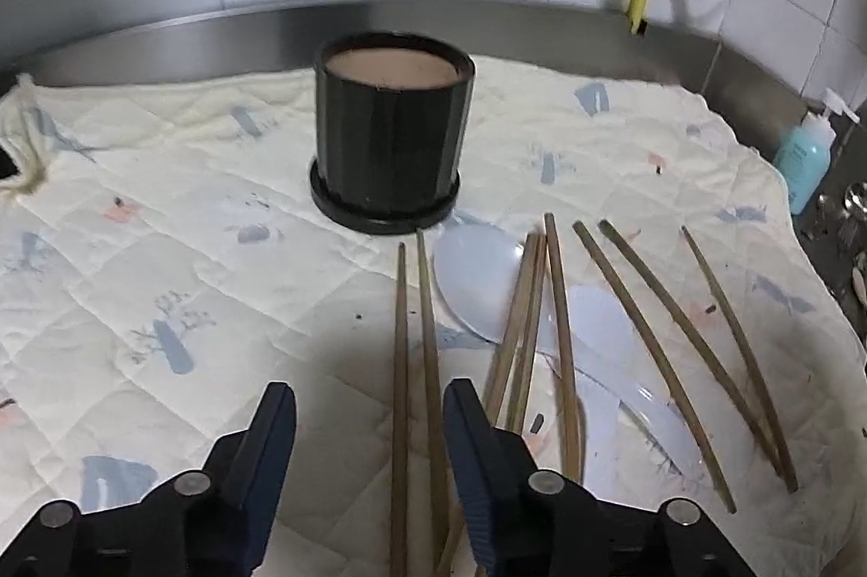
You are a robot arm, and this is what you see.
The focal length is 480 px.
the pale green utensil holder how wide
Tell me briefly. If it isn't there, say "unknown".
unknown

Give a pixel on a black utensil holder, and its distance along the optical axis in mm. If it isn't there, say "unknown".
column 391, row 140, 276 mm

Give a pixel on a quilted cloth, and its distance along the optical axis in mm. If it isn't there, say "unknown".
column 122, row 290, 282 mm

